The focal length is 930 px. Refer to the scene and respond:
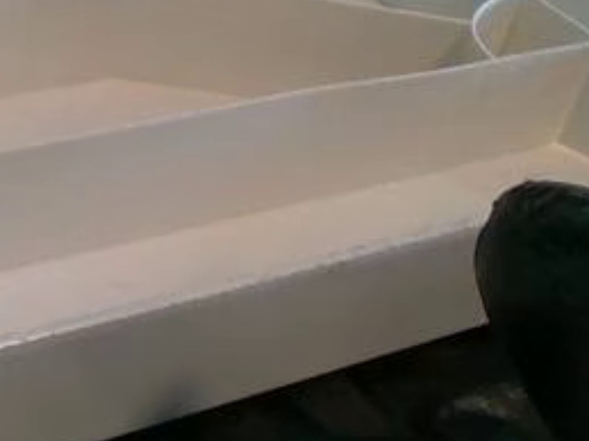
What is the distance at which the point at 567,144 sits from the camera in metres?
0.22

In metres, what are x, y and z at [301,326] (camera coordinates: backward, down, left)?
(-0.157, 0.018, -0.001)

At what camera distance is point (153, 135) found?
16.2cm

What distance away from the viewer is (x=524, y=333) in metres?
0.10

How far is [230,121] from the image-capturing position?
0.17 m

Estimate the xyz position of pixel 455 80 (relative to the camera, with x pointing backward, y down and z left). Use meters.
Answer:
(-0.192, -0.028, -0.032)

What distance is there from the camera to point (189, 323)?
14.2cm

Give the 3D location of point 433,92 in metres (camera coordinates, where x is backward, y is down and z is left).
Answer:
(-0.191, -0.026, -0.027)

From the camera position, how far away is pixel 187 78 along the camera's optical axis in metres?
0.22

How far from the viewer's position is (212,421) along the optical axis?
6.41 inches

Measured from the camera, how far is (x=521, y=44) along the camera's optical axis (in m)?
0.23

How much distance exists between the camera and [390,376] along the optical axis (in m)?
0.18
